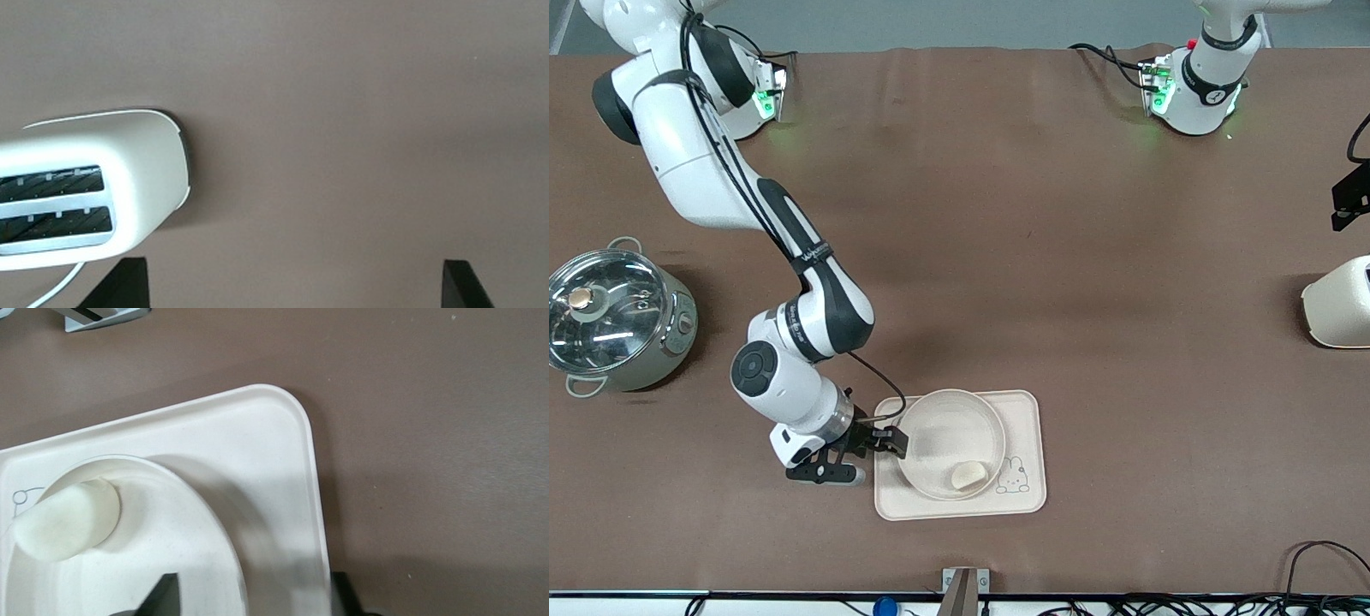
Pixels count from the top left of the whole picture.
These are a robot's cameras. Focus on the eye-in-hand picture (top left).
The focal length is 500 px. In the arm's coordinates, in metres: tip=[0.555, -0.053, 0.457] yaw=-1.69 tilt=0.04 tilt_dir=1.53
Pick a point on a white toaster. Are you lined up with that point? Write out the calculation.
White toaster: pixel (53, 205)
Where the gripper would land: (333, 116)
Error right in the picture ≈ -0.287 m
Error up in the picture ≈ -0.072 m
Picture right, in the arm's axes = (cos(yaw), sin(yaw)) = (cos(-1.69), sin(-1.69)) = (-0.119, -0.993)
Picture up, in the arm's axes = (-sin(yaw), cos(yaw)) = (0.993, -0.119)
Move = error right * picture right + error up * picture up = -0.287 * (-0.119, -0.993) + (-0.072) * (0.993, -0.119) = (-0.037, 0.294) m
New position = tip + move = (0.555, -0.053) + (-0.037, 0.294) = (0.518, 0.241) m
Distance to move = sqrt((-0.037)^2 + 0.294^2) = 0.296 m
Lined up (within 0.02 m)? 0.296 >= 0.02, so no
